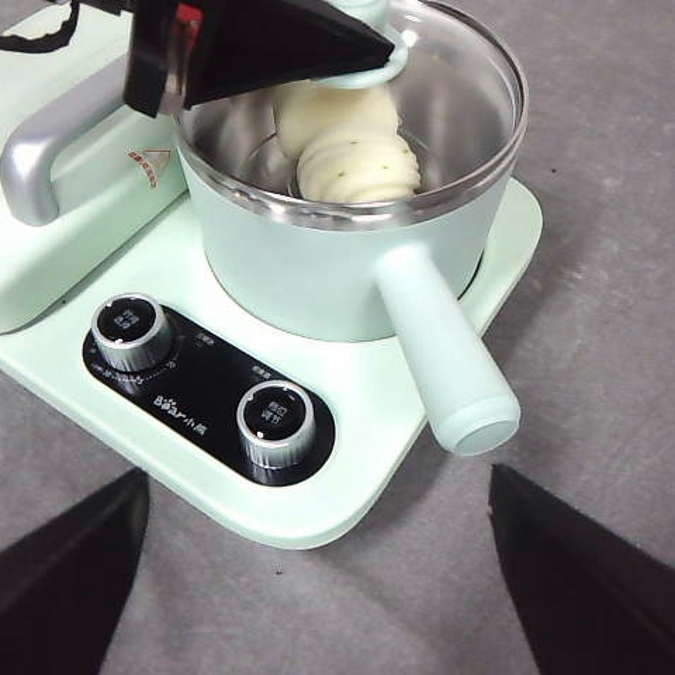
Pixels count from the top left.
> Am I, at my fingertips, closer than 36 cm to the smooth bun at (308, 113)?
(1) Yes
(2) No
(1) Yes
